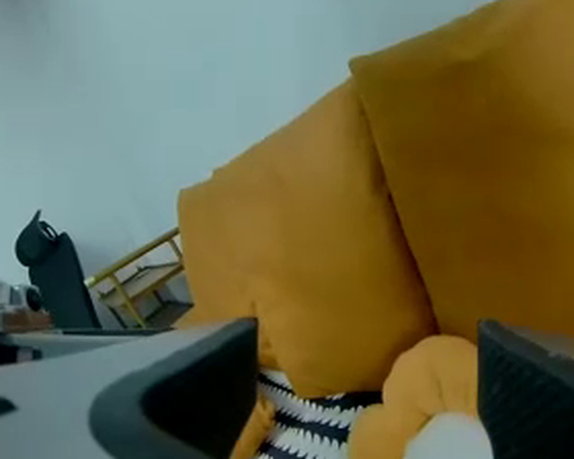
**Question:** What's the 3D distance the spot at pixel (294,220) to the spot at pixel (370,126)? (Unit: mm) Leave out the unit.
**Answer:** 191

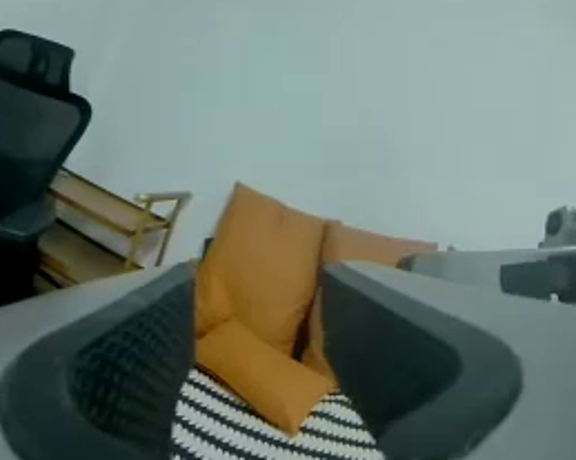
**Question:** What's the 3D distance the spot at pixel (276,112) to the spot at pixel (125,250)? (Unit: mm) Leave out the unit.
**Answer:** 804

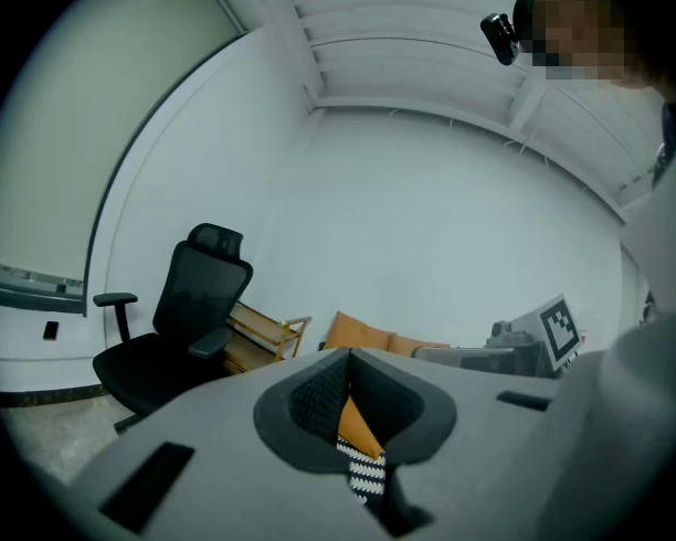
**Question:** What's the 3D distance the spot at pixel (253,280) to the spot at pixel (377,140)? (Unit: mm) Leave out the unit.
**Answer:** 1562

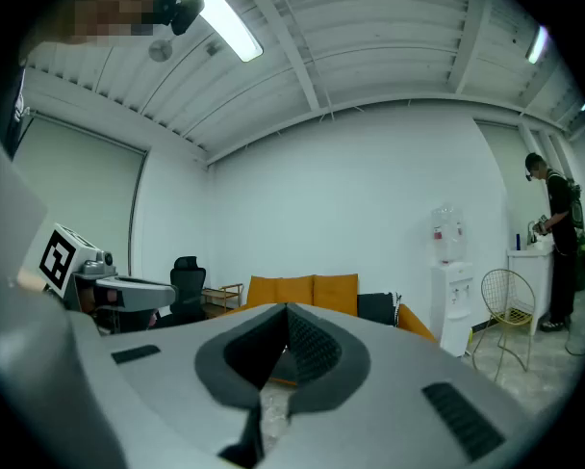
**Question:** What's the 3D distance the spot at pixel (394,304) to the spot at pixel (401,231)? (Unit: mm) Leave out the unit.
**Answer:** 643

